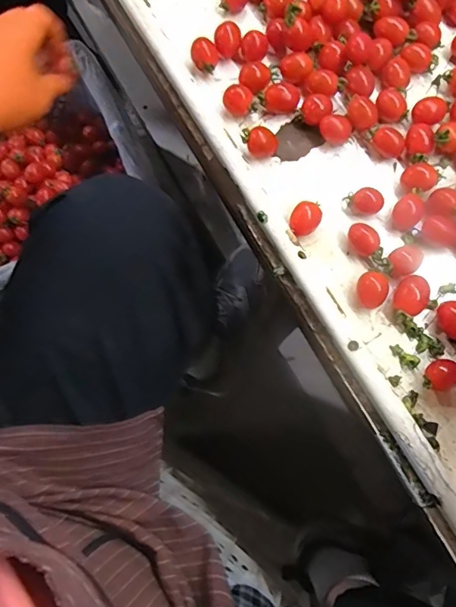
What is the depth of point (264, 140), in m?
0.40
